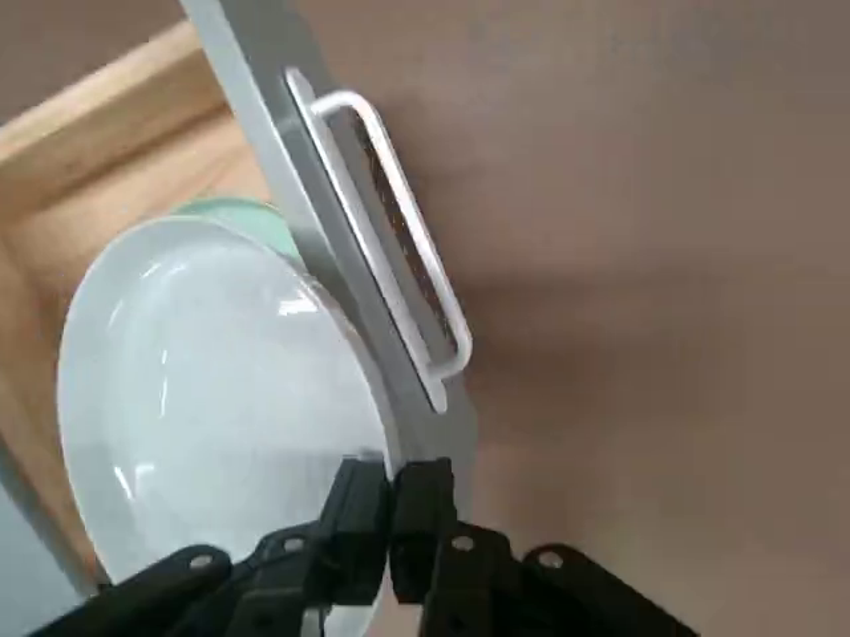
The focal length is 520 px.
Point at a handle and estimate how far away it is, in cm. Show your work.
Pixel: (314, 109)
Endpoints: (331, 93), (455, 373)
Size in pixels = √((455 - 331)² + (373 - 93)²) = 306 px
Physical size ≈ 16.5 cm
Depth = focal length · physical size / size in pixels = 520 · 16.5 / 306 = 28.0 cm
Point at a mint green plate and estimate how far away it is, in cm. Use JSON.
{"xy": [249, 218], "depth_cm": 36.9}
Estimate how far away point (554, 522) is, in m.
0.61
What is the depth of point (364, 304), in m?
0.25
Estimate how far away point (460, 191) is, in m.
0.52
